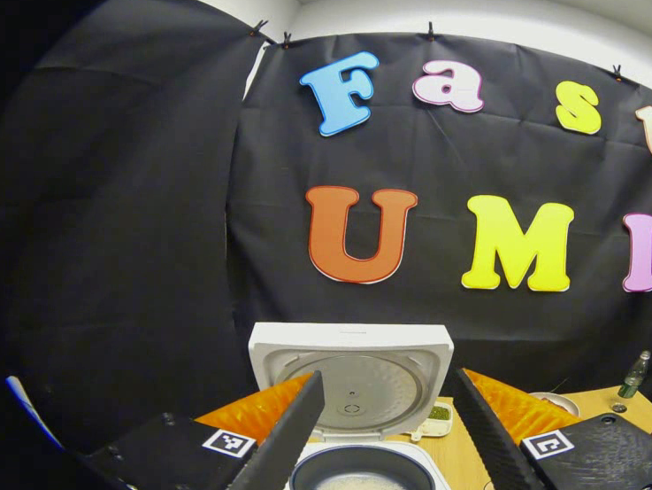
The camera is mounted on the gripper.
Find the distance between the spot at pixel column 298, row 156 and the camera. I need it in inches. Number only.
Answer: 33.6
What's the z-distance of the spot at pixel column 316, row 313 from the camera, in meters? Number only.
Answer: 0.809
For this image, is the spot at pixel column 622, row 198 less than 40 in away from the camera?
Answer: Yes.
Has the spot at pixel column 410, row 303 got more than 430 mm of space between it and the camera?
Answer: Yes.
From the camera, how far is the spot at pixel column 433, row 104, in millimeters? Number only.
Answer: 717
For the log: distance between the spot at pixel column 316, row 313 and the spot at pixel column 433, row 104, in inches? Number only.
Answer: 31.3
